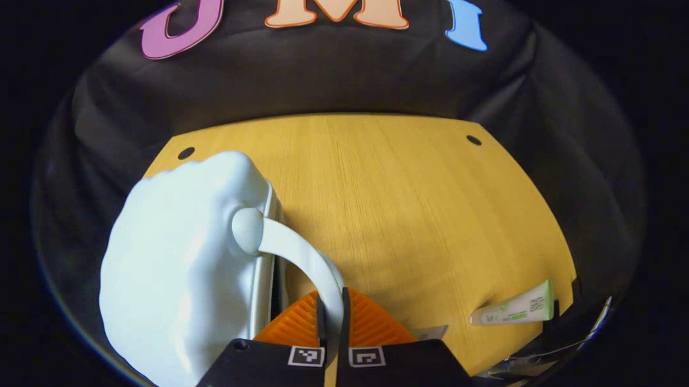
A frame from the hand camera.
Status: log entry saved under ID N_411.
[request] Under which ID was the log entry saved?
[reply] N_411
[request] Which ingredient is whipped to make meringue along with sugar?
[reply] Egg whites
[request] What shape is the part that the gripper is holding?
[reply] It is a curved, arching strip.
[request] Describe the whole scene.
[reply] A gripper with orange ribbed fingers holds the pale curved handle of a rounded, light-coloured object on a wood-grain table. A small white and green tube lies on the right side of the table. Dark fabric surrounds the table, with colourful letters at the top of the view.
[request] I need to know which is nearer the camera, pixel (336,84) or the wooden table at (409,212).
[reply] the wooden table at (409,212)
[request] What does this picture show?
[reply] It shows a gripper grasping a pale handle attached to a puffy-looking, light-coloured object on a wooden table.
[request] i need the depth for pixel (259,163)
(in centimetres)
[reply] 40.0 centimetres
